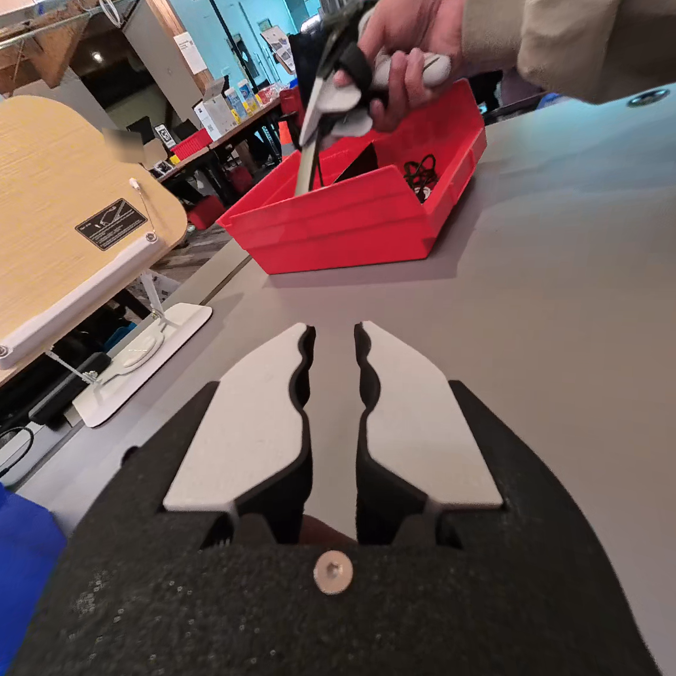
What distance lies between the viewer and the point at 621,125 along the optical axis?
35.4 centimetres

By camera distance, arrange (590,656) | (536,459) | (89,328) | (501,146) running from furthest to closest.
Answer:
(89,328) > (501,146) > (536,459) > (590,656)

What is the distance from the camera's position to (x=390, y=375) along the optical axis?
0.096 metres

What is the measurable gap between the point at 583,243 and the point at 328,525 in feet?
0.938

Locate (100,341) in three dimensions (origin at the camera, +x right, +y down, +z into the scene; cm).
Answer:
(-139.0, 3.0, 186.8)

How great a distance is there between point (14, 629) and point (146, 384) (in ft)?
1.055

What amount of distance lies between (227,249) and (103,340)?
164.5cm

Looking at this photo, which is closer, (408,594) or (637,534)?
(408,594)

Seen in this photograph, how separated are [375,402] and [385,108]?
0.399m

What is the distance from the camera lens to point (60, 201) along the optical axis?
1.257 feet

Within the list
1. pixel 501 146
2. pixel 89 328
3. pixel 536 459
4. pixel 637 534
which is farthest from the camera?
pixel 89 328

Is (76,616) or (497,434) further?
(497,434)

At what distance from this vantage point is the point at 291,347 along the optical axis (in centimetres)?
10.9

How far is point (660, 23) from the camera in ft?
0.755

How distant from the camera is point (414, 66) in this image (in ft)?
1.040

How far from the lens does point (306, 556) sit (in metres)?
0.049

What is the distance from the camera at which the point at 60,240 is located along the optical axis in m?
0.372

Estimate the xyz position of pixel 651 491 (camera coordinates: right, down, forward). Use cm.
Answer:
(13.8, 6.8, 13.7)

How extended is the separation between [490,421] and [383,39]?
1.334 ft

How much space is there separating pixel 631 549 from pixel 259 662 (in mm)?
164

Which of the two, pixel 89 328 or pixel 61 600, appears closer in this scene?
pixel 61 600

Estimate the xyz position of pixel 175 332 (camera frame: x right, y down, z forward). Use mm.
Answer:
(-254, -6, 498)

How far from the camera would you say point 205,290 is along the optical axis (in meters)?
0.583
